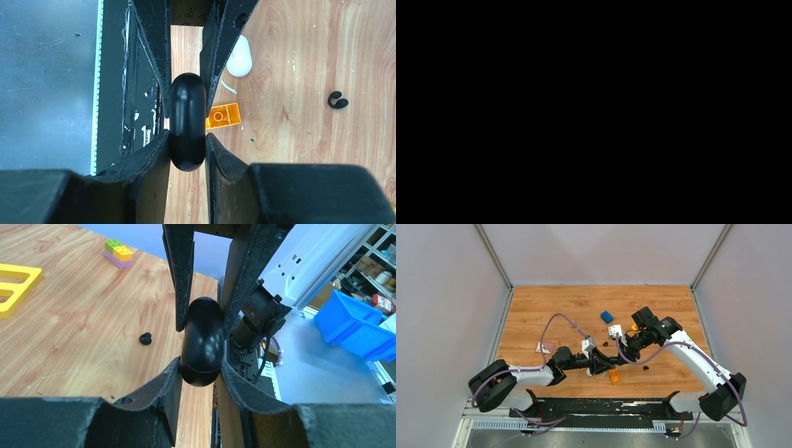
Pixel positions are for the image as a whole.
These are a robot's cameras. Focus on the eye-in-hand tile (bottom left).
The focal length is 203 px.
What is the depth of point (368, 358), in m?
0.649
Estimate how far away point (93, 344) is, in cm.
33.4
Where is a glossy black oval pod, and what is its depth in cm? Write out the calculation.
Pixel: (202, 336)
Edge pixels: (183, 338), (224, 345)
Size in pixels = sqrt((224 - 183)^2 + (345 - 338)^2) = 42 px
Physical size: about 2.4 cm
Depth = focal length * physical size / size in pixels = 203 * 2.4 / 42 = 11.6 cm
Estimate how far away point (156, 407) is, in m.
0.065
